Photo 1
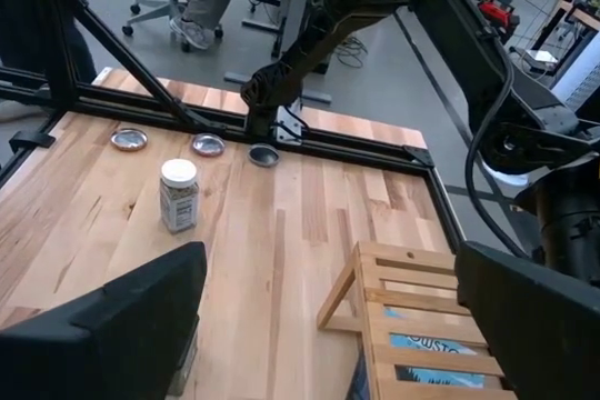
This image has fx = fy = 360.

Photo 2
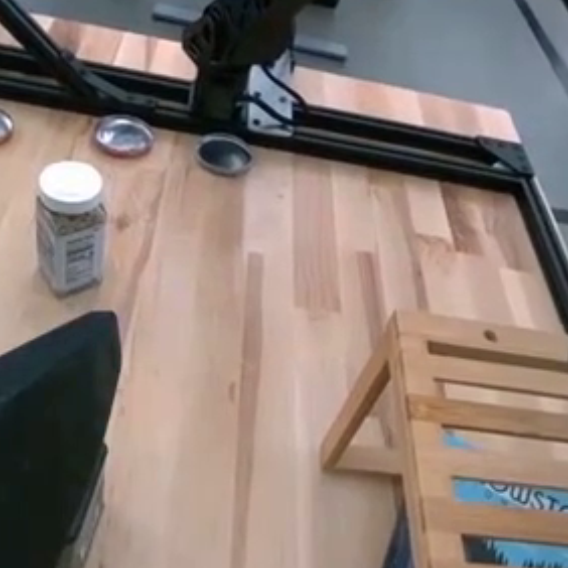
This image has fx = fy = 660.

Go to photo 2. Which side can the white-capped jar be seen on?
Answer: Left.
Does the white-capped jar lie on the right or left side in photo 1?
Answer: Left.
